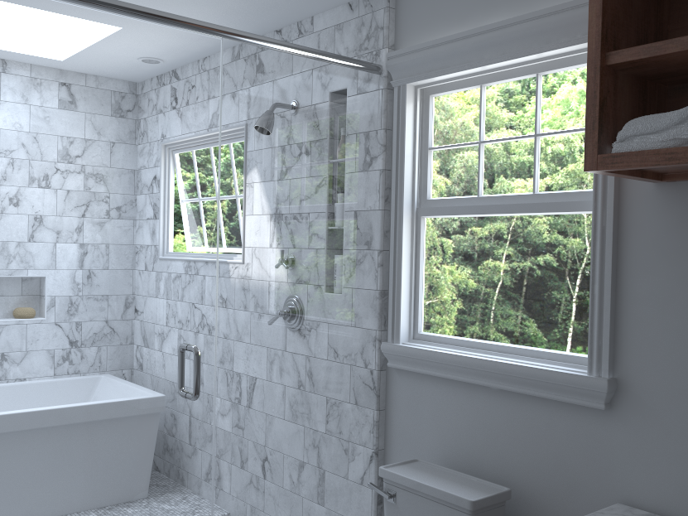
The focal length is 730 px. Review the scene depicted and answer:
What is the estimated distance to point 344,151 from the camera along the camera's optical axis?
6.56 metres

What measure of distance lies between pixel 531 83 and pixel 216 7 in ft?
42.3

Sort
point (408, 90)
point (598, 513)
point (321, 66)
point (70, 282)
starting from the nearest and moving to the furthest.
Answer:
point (598, 513) → point (408, 90) → point (70, 282) → point (321, 66)

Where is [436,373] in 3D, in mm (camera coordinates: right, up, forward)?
(345, -431, 2710)

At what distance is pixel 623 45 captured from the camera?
1891 mm

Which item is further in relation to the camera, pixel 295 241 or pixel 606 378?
pixel 295 241

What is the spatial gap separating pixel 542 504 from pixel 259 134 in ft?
15.9

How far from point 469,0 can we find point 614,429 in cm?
157

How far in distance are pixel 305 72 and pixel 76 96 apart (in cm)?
214

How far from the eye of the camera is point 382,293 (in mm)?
2955

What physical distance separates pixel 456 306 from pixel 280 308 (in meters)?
9.40

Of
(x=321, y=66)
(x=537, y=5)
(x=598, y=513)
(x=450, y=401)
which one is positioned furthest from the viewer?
(x=321, y=66)

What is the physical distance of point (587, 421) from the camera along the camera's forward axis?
7.35ft

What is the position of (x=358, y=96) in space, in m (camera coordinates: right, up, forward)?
(0.13, 1.50, 6.82)

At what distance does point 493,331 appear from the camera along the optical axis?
47.1 ft

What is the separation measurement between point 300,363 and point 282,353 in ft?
0.53

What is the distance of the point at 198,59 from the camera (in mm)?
7141

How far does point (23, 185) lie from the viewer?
249 inches

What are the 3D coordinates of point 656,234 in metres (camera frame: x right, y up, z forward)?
(0.90, 0.07, 2.07)

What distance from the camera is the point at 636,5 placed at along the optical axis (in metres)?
1.93

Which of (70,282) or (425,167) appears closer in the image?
(425,167)

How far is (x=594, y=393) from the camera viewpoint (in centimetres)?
218

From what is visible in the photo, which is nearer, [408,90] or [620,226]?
[620,226]
